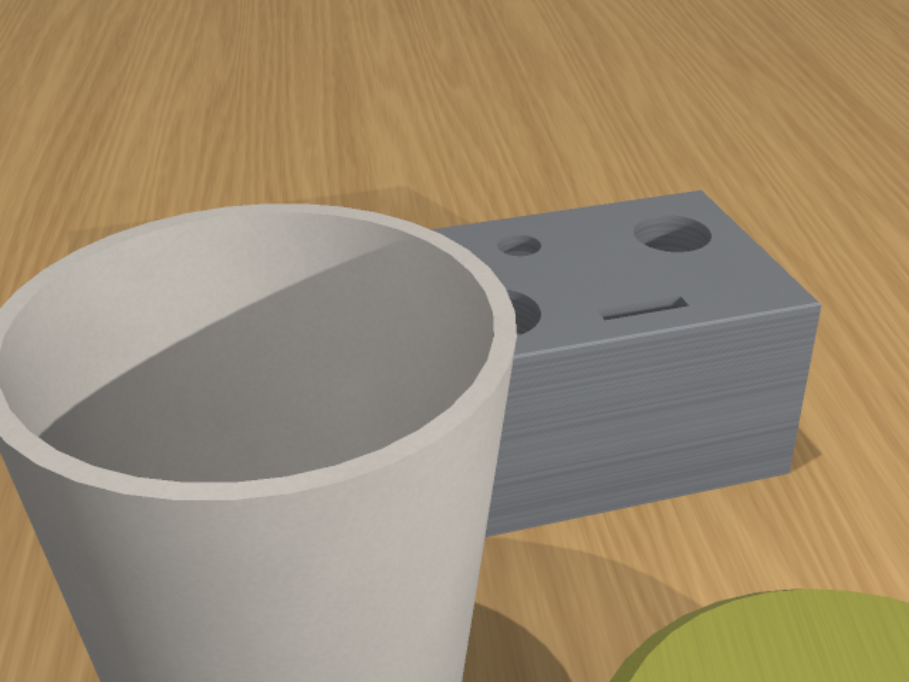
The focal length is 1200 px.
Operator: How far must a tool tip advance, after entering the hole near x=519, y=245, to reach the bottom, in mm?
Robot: 4
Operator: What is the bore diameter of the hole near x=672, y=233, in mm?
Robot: 18
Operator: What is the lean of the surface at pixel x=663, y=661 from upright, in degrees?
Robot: 90
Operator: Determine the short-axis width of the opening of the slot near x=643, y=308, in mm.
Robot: 4
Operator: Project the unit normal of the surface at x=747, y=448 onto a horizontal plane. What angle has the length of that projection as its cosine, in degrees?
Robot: 0
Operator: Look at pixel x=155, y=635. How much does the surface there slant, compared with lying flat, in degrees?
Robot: 84
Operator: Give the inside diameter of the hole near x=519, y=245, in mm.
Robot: 10
